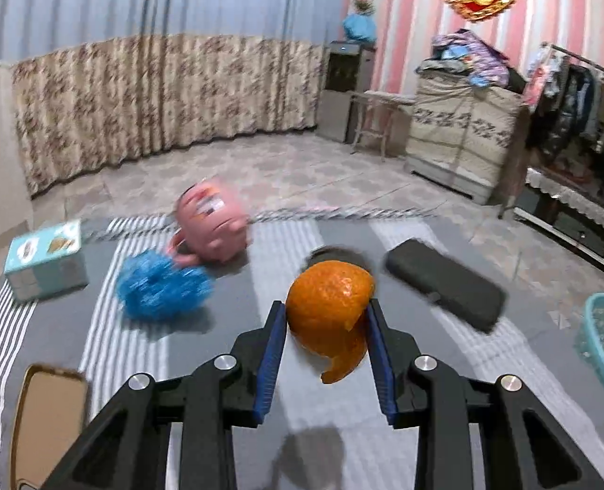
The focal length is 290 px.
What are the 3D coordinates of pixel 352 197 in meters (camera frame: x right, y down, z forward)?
(0.290, -0.276, 1.650)

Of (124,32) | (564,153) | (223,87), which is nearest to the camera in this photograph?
(124,32)

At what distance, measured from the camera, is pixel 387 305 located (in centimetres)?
28.4

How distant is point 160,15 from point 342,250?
7.402 feet

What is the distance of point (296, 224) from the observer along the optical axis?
1.287 feet

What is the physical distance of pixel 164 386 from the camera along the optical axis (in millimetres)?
69

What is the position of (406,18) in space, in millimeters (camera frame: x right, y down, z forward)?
(930, -2114, 1957)

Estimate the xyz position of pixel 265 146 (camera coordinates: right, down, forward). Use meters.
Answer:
(-0.318, -0.838, 2.376)

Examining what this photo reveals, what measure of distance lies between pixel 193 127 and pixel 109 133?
72.5cm

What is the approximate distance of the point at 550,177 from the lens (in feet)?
4.651

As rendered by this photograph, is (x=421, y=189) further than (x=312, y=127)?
No

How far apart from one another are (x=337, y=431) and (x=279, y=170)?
1.857 metres

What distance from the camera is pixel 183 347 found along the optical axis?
0.726ft

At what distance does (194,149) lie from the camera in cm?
217.7

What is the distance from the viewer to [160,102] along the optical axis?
5.948 ft

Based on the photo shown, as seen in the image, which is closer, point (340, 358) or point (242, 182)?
point (340, 358)

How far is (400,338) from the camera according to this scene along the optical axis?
86 millimetres

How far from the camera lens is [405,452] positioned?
15.7 centimetres

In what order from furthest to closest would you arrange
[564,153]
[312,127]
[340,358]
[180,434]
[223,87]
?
[312,127] → [223,87] → [564,153] → [180,434] → [340,358]

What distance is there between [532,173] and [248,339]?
7.154 ft

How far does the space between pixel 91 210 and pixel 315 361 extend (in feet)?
5.275

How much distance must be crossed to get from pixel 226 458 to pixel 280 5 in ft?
9.433

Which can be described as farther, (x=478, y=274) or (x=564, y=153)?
(x=564, y=153)
